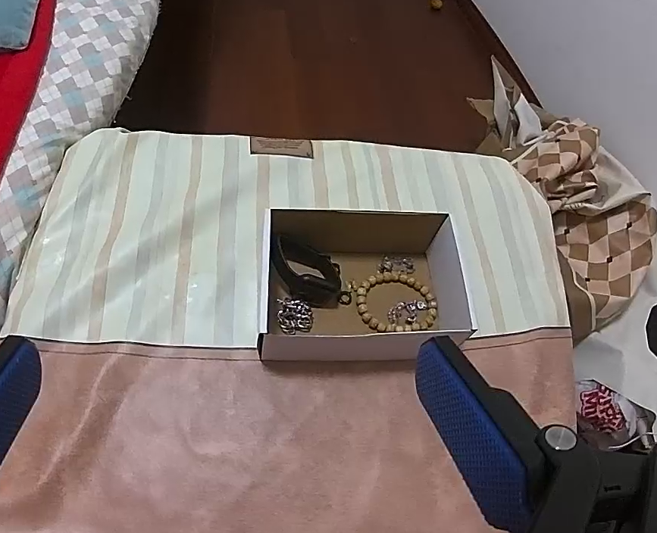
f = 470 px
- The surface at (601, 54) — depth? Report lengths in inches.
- 37.0 inches
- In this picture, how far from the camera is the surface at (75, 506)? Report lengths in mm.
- 313 millimeters
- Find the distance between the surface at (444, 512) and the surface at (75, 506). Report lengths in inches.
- 12.4 inches
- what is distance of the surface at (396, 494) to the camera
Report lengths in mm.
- 370 millimeters
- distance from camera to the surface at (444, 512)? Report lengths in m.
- 0.366 meters
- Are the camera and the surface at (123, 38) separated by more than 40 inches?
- Nope
